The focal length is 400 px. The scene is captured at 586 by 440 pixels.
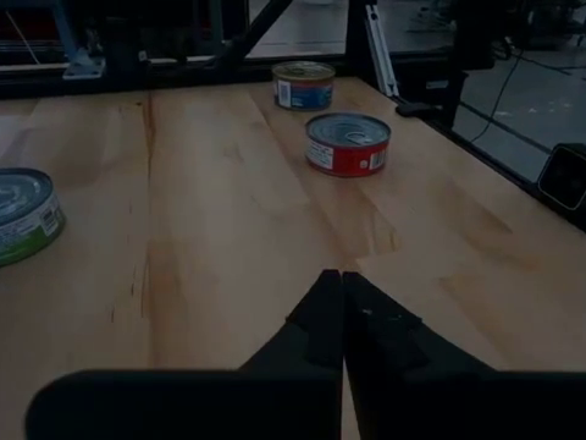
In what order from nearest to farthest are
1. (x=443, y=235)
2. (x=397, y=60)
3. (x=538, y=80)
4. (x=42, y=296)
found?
(x=42, y=296), (x=443, y=235), (x=397, y=60), (x=538, y=80)

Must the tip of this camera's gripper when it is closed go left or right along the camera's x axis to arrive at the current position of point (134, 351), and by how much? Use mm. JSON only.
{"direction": "left", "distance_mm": 101}

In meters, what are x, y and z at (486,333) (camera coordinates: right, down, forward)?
(0.114, 0.067, 0.227)

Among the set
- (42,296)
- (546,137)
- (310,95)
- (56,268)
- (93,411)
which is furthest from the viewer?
(546,137)

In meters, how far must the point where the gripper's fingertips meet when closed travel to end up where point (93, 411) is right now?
0.080

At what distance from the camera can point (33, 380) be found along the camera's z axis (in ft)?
0.666

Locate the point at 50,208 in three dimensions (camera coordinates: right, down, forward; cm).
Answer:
(-17.3, -0.8, 28.9)

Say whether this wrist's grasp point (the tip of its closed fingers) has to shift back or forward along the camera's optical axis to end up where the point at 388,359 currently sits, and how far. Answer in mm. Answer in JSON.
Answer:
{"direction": "back", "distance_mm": 47}

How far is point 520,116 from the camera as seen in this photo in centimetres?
265.4

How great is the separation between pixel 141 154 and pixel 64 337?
9.06 inches

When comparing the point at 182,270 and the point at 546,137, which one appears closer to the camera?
the point at 182,270

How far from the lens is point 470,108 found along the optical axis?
8.209 ft

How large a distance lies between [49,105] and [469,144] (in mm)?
524

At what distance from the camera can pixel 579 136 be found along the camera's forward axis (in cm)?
241.5

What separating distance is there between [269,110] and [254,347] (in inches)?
14.43

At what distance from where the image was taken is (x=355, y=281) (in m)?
0.097

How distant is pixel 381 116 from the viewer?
0.510 meters

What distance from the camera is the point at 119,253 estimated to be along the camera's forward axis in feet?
0.931

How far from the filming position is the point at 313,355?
0.062 m

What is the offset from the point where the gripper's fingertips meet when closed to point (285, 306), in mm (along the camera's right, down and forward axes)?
(-20, 33, 135)

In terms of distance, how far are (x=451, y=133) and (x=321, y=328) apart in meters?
0.454

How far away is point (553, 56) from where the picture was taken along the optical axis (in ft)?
12.585

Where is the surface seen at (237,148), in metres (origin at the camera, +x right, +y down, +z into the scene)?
(-0.059, -0.076, 0.425)

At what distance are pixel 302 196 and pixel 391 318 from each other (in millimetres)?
277

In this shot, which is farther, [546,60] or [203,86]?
[546,60]

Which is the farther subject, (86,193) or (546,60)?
(546,60)

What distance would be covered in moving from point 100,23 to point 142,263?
0.416 meters
